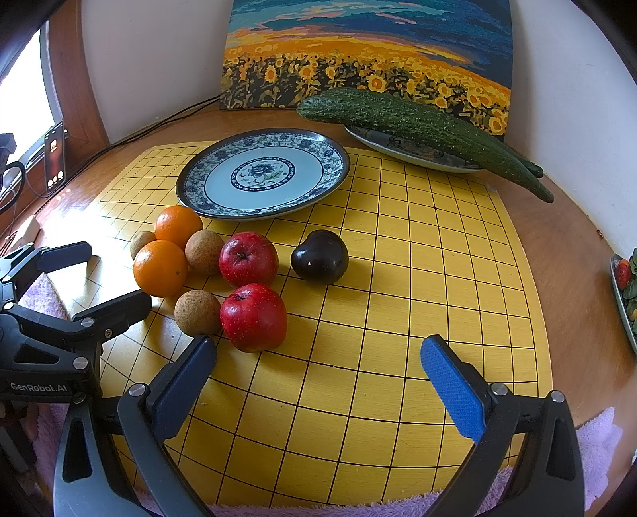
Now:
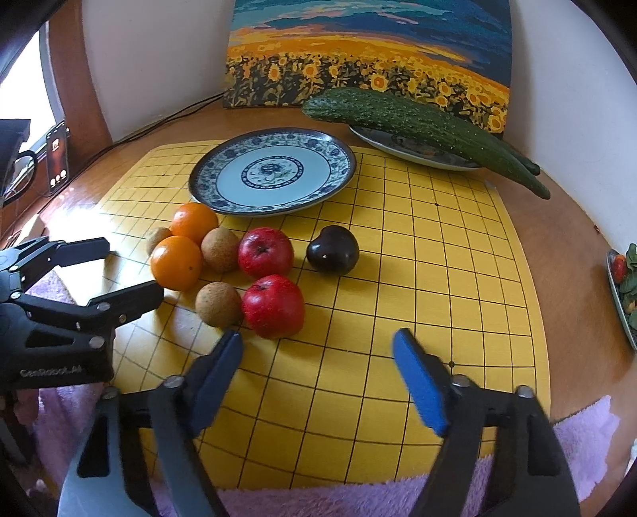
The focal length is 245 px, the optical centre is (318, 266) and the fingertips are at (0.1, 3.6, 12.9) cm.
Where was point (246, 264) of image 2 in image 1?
[226, 272]
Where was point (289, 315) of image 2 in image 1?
[268, 327]
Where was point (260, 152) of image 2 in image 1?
[252, 153]
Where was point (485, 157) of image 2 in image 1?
[486, 159]
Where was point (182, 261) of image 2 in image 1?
[167, 266]
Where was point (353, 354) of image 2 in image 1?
[339, 370]
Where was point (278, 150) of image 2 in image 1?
[270, 151]
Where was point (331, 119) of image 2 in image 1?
[326, 119]
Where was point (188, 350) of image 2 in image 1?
[168, 360]
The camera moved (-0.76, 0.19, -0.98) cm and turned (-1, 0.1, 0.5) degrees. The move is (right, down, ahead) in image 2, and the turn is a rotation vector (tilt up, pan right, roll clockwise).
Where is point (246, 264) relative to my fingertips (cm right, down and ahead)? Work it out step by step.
Same point in image 1: (226, 272)
Lens distortion: too large to triangulate
Depth by eye: about 12.4 cm
Right of the camera: about -3.8 cm
Down from the camera: about -0.1 cm
From the fingertips = (right, down, depth) - fingertips = (-3.8, -0.1, 12.4) - (0.1, 3.6, 12.9) = (-3.9, -3.7, -0.5) cm
Between the fingers? no
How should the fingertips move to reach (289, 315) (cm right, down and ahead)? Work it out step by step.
Same point in image 1: (268, 327)
Lens distortion: small
With the camera's turn undone = (268, 327) rotated by (1, -0.1, -0.5) degrees = (268, 323)
Disparity in x = 268 - 289 = -21 px
Pixels from centre = 268 - 318 = -50 px
Depth = (focal length * move right - pixels from centre * move ahead) / disparity = (245 * (-0.76) - (-50) * (-0.98)) / (-21) = (-186.2 - 49) / (-21) = -235.2 / (-21) = 11.2 cm
Right of the camera = (x - centre x) * depth / focal length = (289 - 318) * 11.2 / 245 = -1.3 cm
Down from the camera = (y - centre y) * depth / focal length = (315 - 266) * 11.2 / 245 = 2.2 cm
From the fingertips = (right, down, depth) - fingertips = (-1.3, 2.2, 11.2) - (0.1, 3.6, 12.9) = (-1.4, -1.4, -1.7) cm
Between the fingers? maybe
